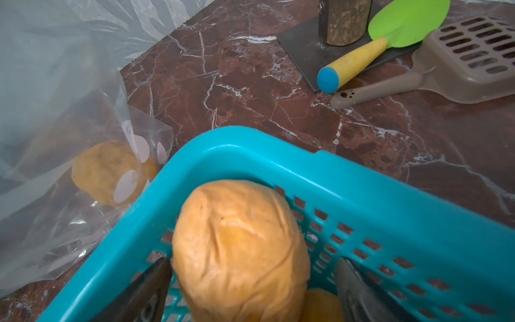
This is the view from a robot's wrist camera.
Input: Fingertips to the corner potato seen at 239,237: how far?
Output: 34 mm
